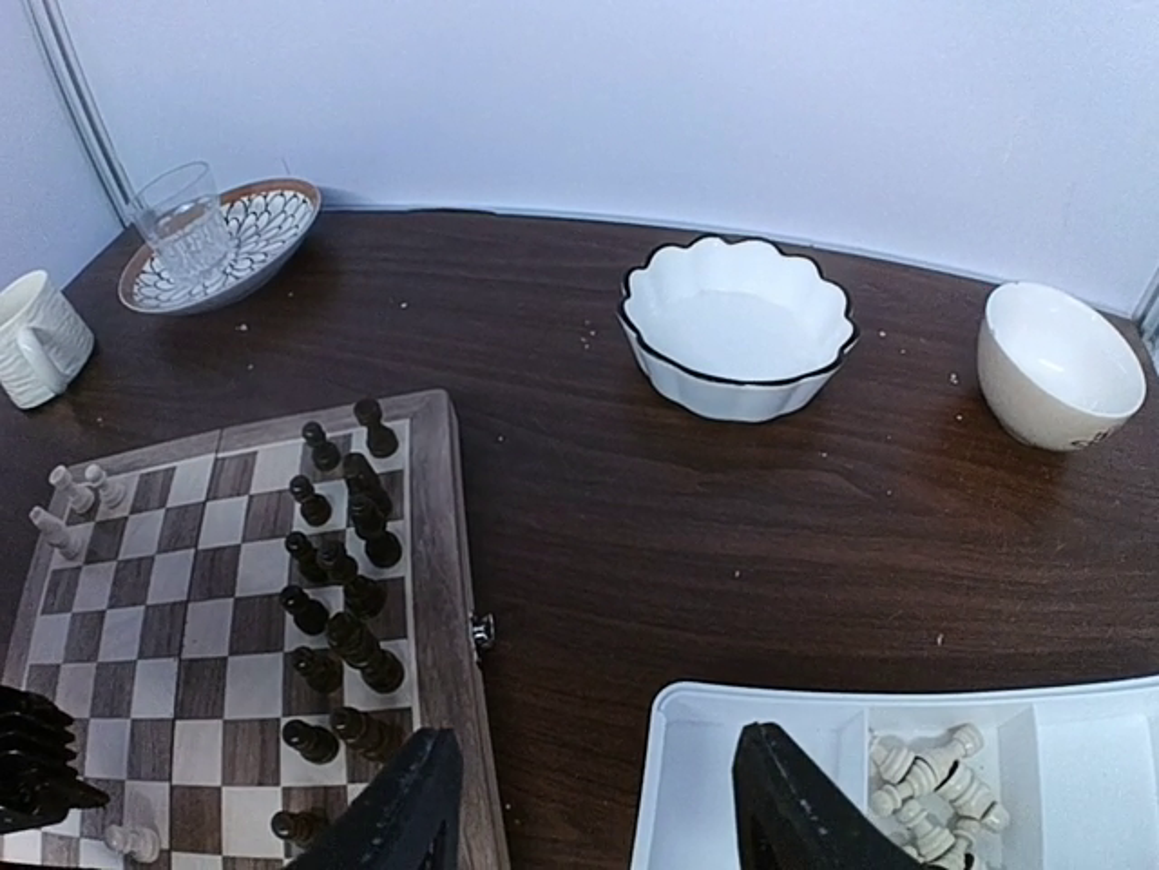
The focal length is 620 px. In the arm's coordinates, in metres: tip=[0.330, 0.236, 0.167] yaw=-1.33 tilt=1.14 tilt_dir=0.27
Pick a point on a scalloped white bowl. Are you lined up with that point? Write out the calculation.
Scalloped white bowl: pixel (737, 330)
Going straight down, the gripper lands at: (626, 831)
Offset right in the image ≈ 0.083 m
Offset up in the image ≈ 0.282 m
Image right, in the arm's axes = (cos(yaw), sin(yaw)) = (cos(-1.33), sin(-1.33)) = (0.238, -0.971)
Image up, in the arm's axes = (-sin(yaw), cos(yaw)) = (0.971, 0.238)
Move = offset right × image right + offset up × image up = 0.083 × (0.238, -0.971) + 0.282 × (0.971, 0.238) = (0.294, -0.013) m
Target = tip + move = (0.330, 0.236) + (0.294, -0.013) = (0.624, 0.223) m
Distance to move = √(0.294² + (-0.013)²) = 0.294 m
Lined up (within 0.02 m)? 0.294 ≥ 0.02, so no
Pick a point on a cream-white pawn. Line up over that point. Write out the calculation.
Cream-white pawn: pixel (111, 490)
Going straight down, the gripper lands at: (626, 831)
Offset right in the image ≈ -0.295 m
Offset up in the image ≈ 0.146 m
Image right, in the arm's axes = (cos(yaw), sin(yaw)) = (cos(-1.33), sin(-1.33)) = (0.238, -0.971)
Image up, in the arm's axes = (-sin(yaw), cos(yaw)) = (0.971, 0.238)
Move = offset right × image right + offset up × image up = -0.295 × (0.238, -0.971) + 0.146 × (0.971, 0.238) = (0.072, 0.321) m
Target = tip + move = (0.330, 0.236) + (0.072, 0.321) = (0.402, 0.557) m
Distance to move = √(0.072² + 0.321²) = 0.329 m
Lined up before moving (within 0.02 m)? 0.329 ≥ 0.02, so no
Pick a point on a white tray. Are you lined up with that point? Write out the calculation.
White tray: pixel (1069, 756)
Going straight down, the gripper lands at: (626, 831)
Offset right in the image ≈ 0.209 m
Offset up in the image ≈ -0.004 m
Image right, in the arm's axes = (cos(yaw), sin(yaw)) = (cos(-1.33), sin(-1.33)) = (0.238, -0.971)
Image up, in the arm's axes = (-sin(yaw), cos(yaw)) = (0.971, 0.238)
Move = offset right × image right + offset up × image up = 0.209 × (0.238, -0.971) + (-0.004) × (0.971, 0.238) = (0.046, -0.204) m
Target = tip + move = (0.330, 0.236) + (0.046, -0.204) = (0.376, 0.032) m
Distance to move = √(0.046² + (-0.204)²) = 0.209 m
Lined up (within 0.02 m)? 0.209 ≥ 0.02, so no
